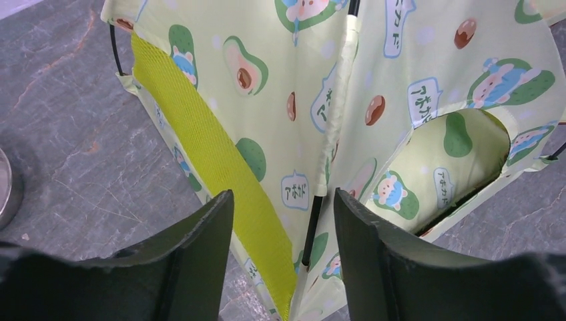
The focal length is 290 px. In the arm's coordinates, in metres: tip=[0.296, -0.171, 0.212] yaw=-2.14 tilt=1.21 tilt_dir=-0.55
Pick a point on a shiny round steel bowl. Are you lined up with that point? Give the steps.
Shiny round steel bowl: pixel (11, 178)
Going straight down, the gripper lands at: (290, 232)
Gap right in the image ~ -0.325 m
Gap up in the image ~ 0.058 m
Image right, in the arm's axes = (cos(yaw), sin(yaw)) = (cos(-2.14), sin(-2.14)) = (-0.539, -0.842)
Image up, in the arm's axes = (-sin(yaw), cos(yaw)) = (0.842, -0.539)
Move = gap right * image right + gap up * image up = -0.325 * (-0.539, -0.842) + 0.058 * (0.842, -0.539) = (0.224, 0.242) m
New position = tip + move = (0.296, -0.171) + (0.224, 0.242) = (0.520, 0.071) m
Distance to move = sqrt(0.224**2 + 0.242**2) = 0.330 m
Lined up (within 0.02 m)? 0.330 >= 0.02, so no
